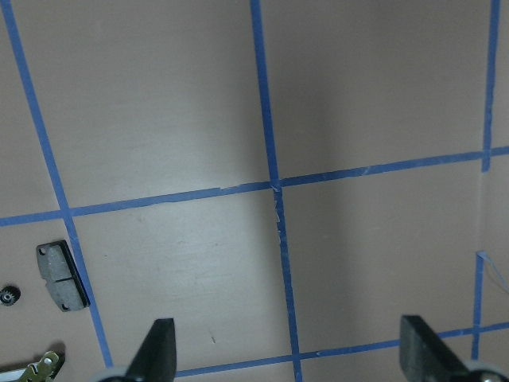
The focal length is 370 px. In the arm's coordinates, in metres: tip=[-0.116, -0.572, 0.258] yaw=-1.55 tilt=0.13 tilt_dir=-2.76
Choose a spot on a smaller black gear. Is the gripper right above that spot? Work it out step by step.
Smaller black gear: at (9, 294)
Where the gripper would land: (257, 188)
Error right in the image: about -0.295 m
Error up in the image: about -0.117 m
Image right, in the arm's axes = (cos(yaw), sin(yaw)) = (cos(-1.55), sin(-1.55)) = (0.021, -1.000)
Image up, in the arm's axes = (-sin(yaw), cos(yaw)) = (1.000, 0.021)
Move = error right * image right + error up * image up = -0.295 * (0.021, -1.000) + (-0.117) * (1.000, 0.021) = (-0.123, 0.293) m
Goal = tip + move = (-0.116, -0.572) + (-0.123, 0.293) = (-0.239, -0.279) m
Length of the move = sqrt((-0.123)^2 + 0.293^2) = 0.318 m
Lined up (within 0.02 m)? 0.318 >= 0.02, so no
